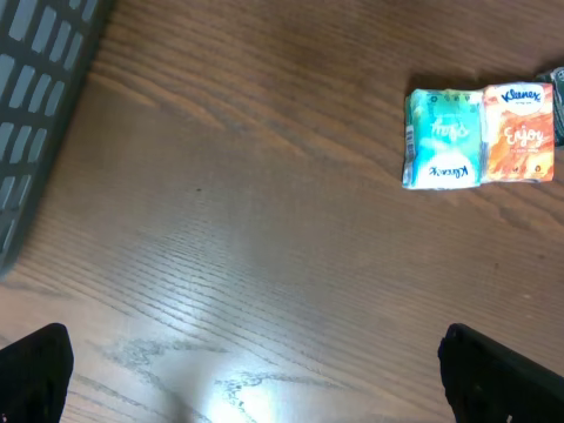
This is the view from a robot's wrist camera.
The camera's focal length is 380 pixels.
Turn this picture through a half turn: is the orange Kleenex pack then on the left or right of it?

Left.

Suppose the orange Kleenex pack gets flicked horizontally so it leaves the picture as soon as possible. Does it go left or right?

Right.

